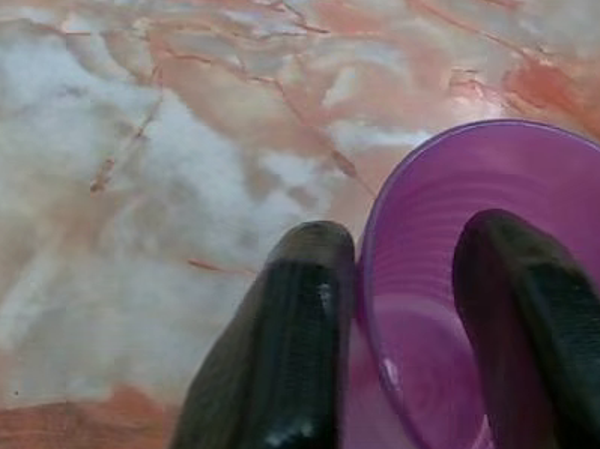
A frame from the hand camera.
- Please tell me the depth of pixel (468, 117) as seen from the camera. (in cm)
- approx. 23.0 centimeters
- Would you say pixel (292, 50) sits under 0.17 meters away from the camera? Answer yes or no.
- no
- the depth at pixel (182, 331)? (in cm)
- approx. 18.6 centimeters
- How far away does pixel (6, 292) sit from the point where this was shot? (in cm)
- approx. 18.9 centimeters
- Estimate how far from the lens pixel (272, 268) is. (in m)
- approx. 0.082 meters
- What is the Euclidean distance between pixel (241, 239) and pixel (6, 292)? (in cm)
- approx. 7.0 centimeters
